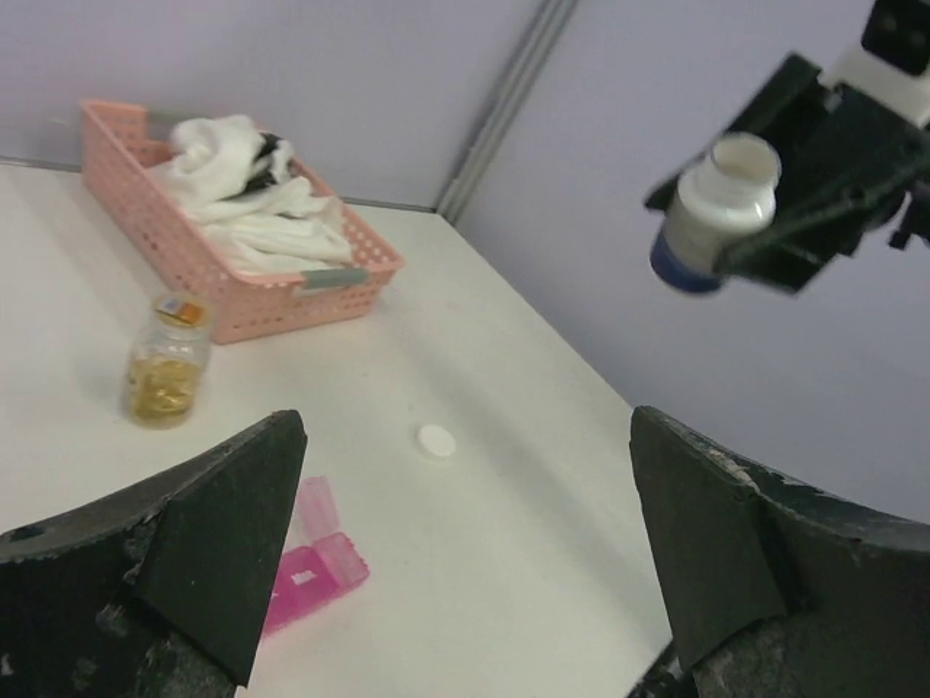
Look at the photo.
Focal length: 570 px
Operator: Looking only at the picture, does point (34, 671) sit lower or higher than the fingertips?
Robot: Lower
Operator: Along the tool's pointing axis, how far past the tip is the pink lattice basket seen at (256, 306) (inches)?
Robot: 10.4 inches
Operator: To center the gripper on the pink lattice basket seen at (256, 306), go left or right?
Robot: Left
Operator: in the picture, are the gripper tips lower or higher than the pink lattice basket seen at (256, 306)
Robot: Lower
